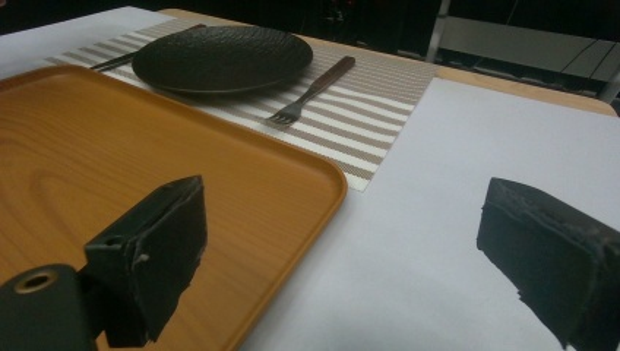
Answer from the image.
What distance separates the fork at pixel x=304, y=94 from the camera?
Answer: 13.6 inches.
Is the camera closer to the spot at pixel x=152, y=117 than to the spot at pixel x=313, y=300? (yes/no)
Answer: No.
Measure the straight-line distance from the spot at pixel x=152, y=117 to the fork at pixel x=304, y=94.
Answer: 6.1 inches.
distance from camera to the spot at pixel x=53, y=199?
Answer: 8.7 inches.
